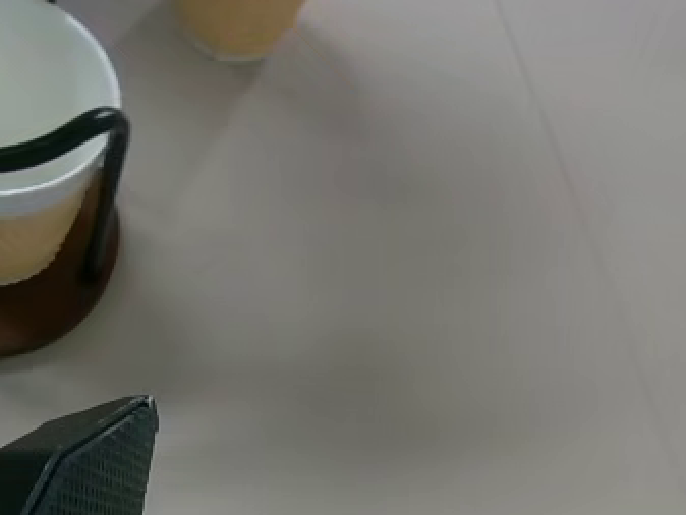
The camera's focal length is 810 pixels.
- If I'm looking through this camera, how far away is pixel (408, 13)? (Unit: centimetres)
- 44.4 cm
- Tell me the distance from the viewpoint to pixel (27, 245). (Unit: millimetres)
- 258 mm
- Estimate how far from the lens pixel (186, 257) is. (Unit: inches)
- 13.3 in
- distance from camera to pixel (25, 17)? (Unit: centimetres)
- 24.1 cm
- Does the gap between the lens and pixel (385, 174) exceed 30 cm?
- yep
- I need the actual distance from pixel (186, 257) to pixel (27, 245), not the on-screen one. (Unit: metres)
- 0.087 m
